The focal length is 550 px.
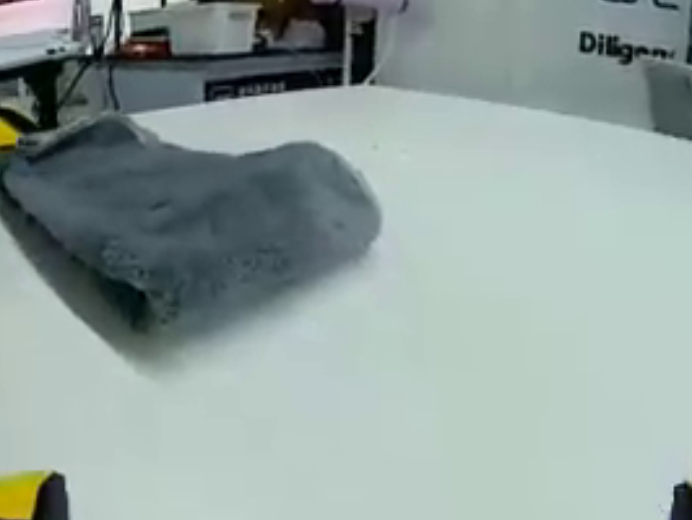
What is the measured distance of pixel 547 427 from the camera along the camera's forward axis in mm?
211

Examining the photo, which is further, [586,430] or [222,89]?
[222,89]

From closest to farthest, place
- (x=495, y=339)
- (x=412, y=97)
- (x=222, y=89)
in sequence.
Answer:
(x=495, y=339) < (x=412, y=97) < (x=222, y=89)

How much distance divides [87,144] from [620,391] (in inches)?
19.62

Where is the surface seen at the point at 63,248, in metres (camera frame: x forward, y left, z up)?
(0.360, 0.204, 0.006)

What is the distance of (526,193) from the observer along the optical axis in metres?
0.511

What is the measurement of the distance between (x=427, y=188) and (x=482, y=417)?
0.325 metres

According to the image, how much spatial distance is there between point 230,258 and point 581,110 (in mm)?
2658

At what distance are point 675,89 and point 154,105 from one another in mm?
2236

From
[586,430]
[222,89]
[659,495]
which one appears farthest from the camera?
[222,89]

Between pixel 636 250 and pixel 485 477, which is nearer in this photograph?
pixel 485 477

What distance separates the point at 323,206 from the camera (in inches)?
12.56

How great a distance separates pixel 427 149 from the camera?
67.0 centimetres

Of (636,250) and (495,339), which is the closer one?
(495,339)

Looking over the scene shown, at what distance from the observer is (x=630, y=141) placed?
2.743 feet

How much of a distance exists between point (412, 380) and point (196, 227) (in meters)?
0.135

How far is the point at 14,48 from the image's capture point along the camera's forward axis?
25.78 inches

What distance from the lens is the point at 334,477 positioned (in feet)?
0.616

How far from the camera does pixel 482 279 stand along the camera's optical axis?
0.340 metres

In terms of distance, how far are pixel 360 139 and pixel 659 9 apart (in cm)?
224.7

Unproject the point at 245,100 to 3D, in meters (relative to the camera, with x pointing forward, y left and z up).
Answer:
(1.028, 0.198, 0.310)

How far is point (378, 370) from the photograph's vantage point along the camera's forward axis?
0.250m

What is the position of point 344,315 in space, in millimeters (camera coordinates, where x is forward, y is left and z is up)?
(294, 1, -30)
